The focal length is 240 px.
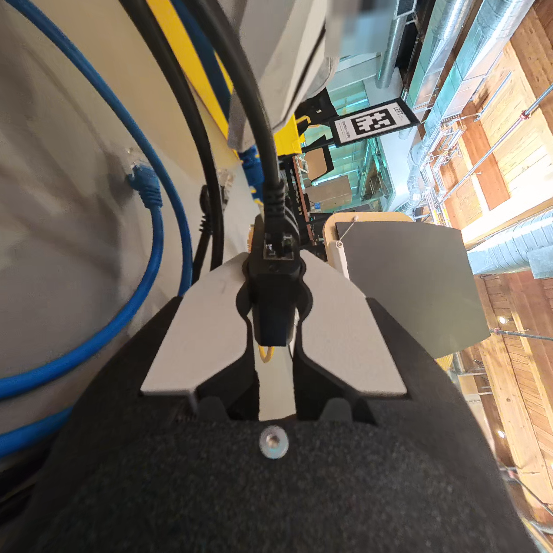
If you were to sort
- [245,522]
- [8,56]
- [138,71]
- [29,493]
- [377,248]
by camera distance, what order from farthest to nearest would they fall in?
[377,248] → [138,71] → [8,56] → [29,493] → [245,522]

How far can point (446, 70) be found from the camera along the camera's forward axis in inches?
147.16

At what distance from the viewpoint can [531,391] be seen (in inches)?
153.61

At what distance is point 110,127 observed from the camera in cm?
14.5

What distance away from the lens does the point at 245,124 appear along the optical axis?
85mm

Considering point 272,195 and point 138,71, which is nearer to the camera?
point 272,195

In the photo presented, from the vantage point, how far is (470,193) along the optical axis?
4.412 meters

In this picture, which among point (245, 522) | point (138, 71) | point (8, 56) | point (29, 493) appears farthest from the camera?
point (138, 71)

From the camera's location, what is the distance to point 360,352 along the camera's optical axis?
0.240ft

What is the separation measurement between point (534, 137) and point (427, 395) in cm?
453.9

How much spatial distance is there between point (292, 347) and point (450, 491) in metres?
0.455

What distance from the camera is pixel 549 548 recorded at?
3.310 m

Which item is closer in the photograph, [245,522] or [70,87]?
[245,522]

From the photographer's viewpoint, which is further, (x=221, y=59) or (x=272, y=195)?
(x=272, y=195)

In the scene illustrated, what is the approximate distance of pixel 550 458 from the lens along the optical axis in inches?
149.29

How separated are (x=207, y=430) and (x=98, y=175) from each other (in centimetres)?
14.2

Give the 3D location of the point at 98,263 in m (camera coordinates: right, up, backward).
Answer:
(-0.087, 0.006, -0.120)

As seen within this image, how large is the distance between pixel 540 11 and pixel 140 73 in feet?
15.133

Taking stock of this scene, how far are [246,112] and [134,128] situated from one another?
0.315ft

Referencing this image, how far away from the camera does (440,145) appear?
4.351 m

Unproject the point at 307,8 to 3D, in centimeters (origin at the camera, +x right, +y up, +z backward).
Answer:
(0.8, 7.0, -6.3)

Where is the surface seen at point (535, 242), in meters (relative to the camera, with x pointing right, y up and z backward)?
(2.346, 0.313, -2.206)

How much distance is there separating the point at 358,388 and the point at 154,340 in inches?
2.39
